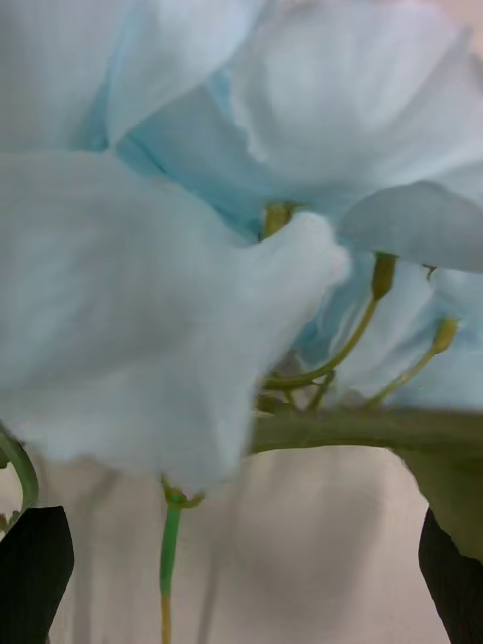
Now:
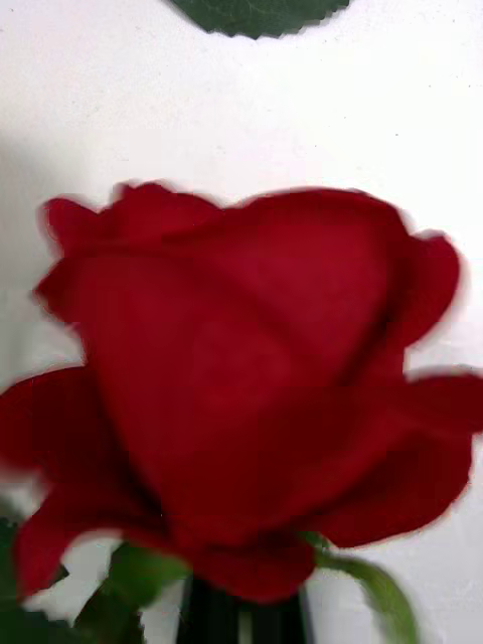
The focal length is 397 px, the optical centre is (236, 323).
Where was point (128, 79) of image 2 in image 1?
out of view
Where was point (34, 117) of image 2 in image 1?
out of view
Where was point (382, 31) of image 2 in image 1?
out of view
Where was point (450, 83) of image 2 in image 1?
out of view
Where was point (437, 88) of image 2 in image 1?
out of view
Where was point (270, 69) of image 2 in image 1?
out of view
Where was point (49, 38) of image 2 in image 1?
out of view
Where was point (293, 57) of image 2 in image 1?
out of view
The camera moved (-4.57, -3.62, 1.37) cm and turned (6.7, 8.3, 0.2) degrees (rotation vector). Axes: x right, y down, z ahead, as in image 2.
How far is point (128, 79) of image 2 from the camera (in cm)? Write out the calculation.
Same point in image 1: out of view, so can't triangulate
Depth ≈ 12.2 cm
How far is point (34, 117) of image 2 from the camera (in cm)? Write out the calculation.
Same point in image 1: out of view, so can't triangulate
Depth ≈ 12.2 cm
